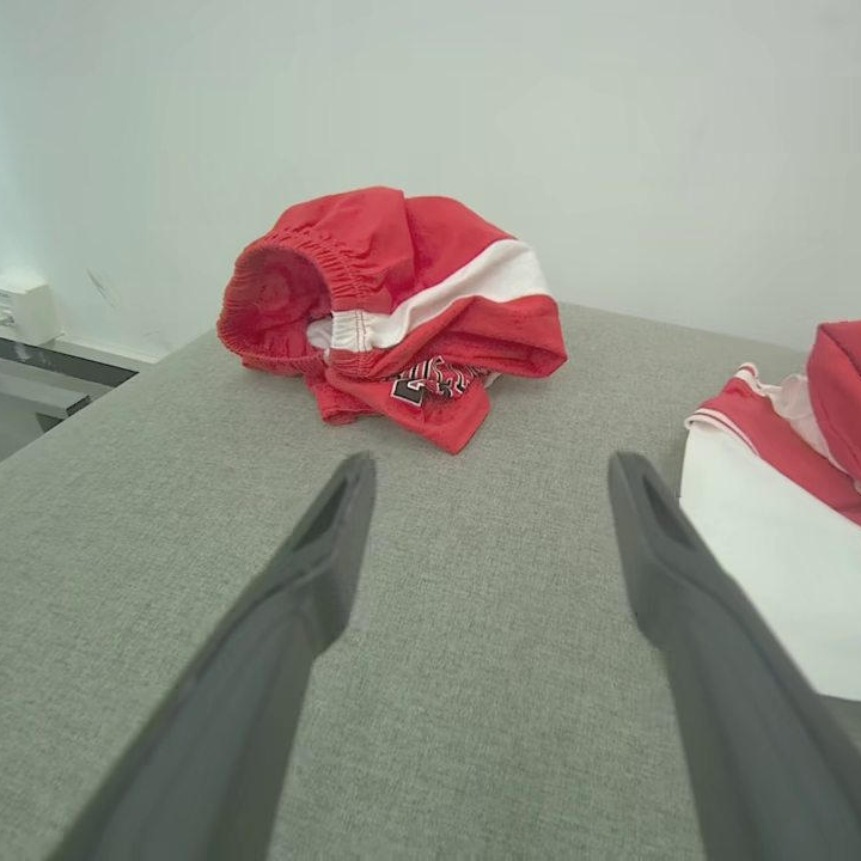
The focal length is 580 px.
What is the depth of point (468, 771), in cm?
18.3
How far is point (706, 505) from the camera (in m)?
0.250
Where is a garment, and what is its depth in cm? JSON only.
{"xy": [391, 303], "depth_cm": 29.5}
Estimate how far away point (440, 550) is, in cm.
24.7
